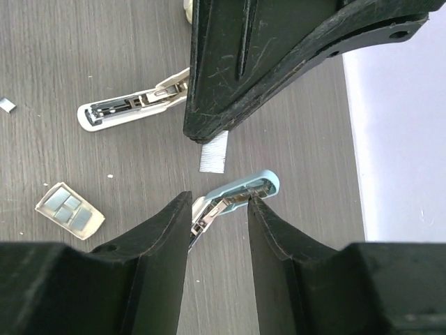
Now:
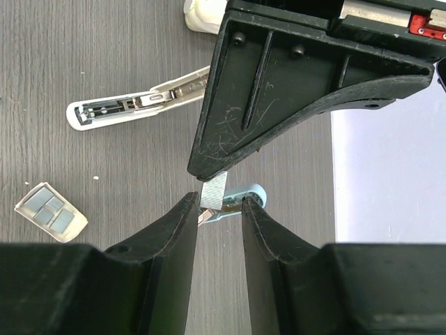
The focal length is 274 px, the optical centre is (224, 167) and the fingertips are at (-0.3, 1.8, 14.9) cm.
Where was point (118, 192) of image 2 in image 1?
[133, 189]
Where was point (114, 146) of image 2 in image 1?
[126, 144]
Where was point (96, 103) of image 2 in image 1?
[104, 103]
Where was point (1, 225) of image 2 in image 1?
[24, 224]
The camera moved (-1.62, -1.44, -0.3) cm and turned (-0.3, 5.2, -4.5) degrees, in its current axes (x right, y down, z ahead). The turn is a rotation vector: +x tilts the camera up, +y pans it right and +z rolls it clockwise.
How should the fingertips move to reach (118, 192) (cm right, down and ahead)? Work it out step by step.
In image 1: (133, 189)
Lens distortion: small
Without the rotation = (133, 189) rotated by (0.3, -5.2, 4.5) degrees = (103, 180)
Parallax in x = 103 - 118 = -15 px
Pixels from centre = 103 - 224 = -121 px
Depth = (focal length · move right - pixels from centre · move ahead) / parallax = (274 · (-1.62) - (-121) · (-0.3)) / (-15) = (-443.88 - 36.3) / (-15) = -480.18 / (-15) = 32.0 cm
Right of the camera = (x - centre x) · depth / focal length = (118 - 224) · 32.0 / 274 = -12.4 cm
Down from the camera = (y - centre y) · depth / focal length = (192 - 167) · 32.0 / 274 = 2.9 cm
From the fingertips = (right, down, depth) - fingertips = (-12.4, 2.9, 32.0) - (-0.3, 1.8, 14.9) = (-12.1, 1.1, 17.1) cm
Is that point where the fingertips would close? no
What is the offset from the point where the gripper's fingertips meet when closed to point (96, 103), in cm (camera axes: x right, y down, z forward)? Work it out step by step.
In image 1: (104, 103)
Lens distortion: small
Without the rotation = (104, 103) rotated by (0.3, -5.2, 4.5) degrees = (79, 88)
Parallax in x = 79 - 96 = -17 px
Pixels from centre = 79 - 224 = -145 px
Depth = (focal length · move right - pixels from centre · move ahead) / parallax = (274 · (-1.62) - (-145) · (-0.3)) / (-17) = (-443.88 - 43.5) / (-17) = -487.38 / (-17) = 28.7 cm
Right of the camera = (x - centre x) · depth / focal length = (96 - 224) · 28.7 / 274 = -13.4 cm
Down from the camera = (y - centre y) · depth / focal length = (103 - 167) · 28.7 / 274 = -6.7 cm
From the fingertips = (right, down, depth) - fingertips = (-13.4, -6.7, 28.7) - (-0.3, 1.8, 14.9) = (-13.1, -8.5, 13.8) cm
Is that point where the fingertips would close? no
